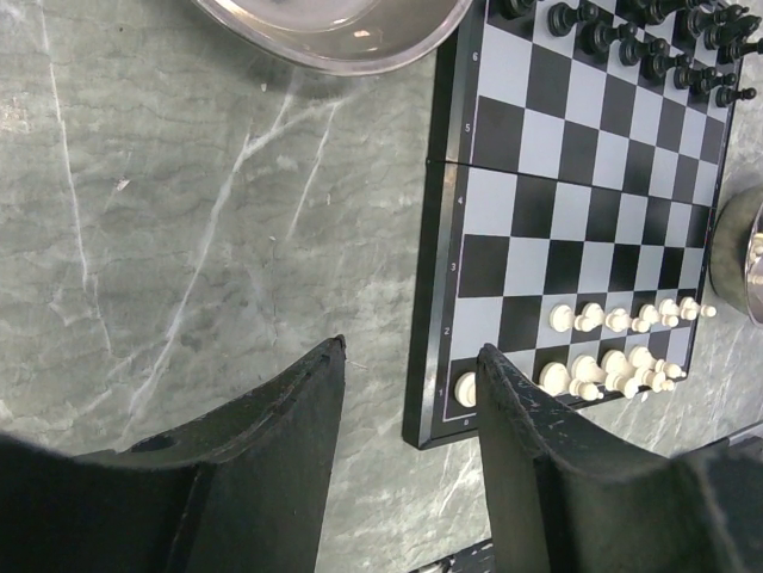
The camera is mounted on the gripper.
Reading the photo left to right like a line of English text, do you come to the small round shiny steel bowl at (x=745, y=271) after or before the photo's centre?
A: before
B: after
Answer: B
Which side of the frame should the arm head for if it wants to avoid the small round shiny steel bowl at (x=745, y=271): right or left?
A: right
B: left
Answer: B
